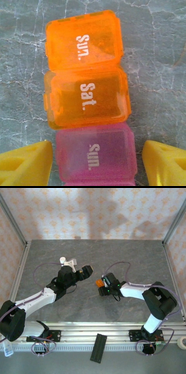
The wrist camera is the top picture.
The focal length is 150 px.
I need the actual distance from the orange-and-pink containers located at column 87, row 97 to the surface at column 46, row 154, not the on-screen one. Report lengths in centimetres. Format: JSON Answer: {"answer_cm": 3.9}
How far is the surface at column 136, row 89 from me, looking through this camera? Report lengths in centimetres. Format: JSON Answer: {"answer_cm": 9.5}
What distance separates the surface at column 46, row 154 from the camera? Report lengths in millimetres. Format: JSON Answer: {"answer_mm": 83}
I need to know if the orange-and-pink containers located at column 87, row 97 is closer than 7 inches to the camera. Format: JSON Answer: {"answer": true}
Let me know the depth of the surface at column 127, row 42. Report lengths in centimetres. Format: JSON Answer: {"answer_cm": 9.7}
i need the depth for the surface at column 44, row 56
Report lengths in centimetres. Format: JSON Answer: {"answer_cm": 10.7}
